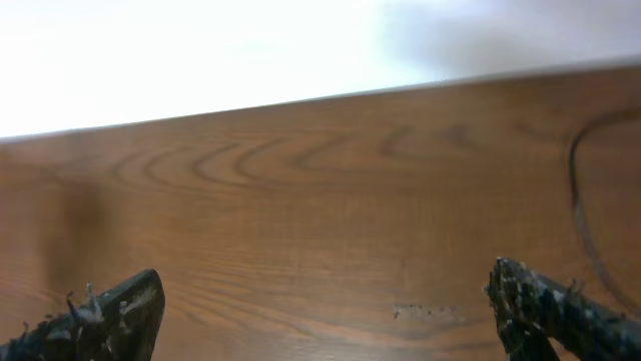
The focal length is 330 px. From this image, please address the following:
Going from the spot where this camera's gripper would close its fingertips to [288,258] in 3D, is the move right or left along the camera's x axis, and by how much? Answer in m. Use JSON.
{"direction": "left", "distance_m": 0.041}

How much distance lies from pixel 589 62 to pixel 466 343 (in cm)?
37.0

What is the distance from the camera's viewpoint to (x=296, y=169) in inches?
19.76

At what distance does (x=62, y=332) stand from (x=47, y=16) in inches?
18.86

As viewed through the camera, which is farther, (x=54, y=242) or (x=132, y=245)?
(x=54, y=242)

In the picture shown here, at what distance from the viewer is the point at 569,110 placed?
0.40 metres

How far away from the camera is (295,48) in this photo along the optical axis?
0.41 metres

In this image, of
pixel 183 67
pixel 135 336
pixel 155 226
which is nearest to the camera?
pixel 135 336

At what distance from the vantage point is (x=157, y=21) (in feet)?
1.24

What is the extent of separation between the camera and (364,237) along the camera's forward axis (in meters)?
0.44

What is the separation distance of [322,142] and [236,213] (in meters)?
0.17

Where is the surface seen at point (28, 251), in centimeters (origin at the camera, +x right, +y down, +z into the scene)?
(-58.9, 14.7, 65.6)

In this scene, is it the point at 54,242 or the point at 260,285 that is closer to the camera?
the point at 260,285

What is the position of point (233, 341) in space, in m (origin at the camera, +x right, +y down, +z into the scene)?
(-0.118, 0.230, 0.458)

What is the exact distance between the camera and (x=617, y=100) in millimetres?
384

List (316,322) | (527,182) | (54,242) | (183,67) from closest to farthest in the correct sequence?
(527,182)
(316,322)
(183,67)
(54,242)

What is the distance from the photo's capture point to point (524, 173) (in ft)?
1.30

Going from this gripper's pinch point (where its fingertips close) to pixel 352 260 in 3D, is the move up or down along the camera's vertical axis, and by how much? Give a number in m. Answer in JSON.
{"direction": "down", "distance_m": 0.074}

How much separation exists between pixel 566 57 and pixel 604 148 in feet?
0.39

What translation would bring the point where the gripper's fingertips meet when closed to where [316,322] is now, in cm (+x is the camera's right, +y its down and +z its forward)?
(0.0, 15.4, 33.3)

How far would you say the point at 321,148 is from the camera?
498 millimetres

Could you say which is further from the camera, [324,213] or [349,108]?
[349,108]

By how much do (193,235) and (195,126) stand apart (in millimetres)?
201

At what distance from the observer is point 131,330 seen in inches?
3.26

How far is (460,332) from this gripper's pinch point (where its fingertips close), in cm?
35.1

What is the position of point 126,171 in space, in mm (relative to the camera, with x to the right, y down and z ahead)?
(-369, -14, 626)

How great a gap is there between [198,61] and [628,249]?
0.56m
